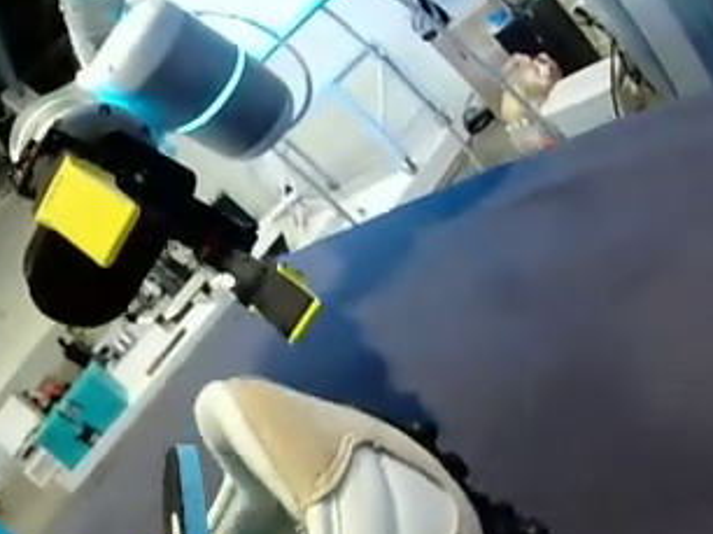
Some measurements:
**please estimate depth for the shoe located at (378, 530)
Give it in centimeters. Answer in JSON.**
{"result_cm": 10.2}

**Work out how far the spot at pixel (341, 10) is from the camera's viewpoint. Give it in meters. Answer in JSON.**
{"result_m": 3.088}

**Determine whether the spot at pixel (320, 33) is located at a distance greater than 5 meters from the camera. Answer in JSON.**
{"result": false}

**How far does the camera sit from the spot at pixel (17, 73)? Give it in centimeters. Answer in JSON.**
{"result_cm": 537.0}

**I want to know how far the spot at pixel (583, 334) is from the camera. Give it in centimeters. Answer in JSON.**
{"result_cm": 21.2}

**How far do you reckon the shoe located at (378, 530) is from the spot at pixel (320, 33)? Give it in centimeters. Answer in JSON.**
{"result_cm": 343.3}

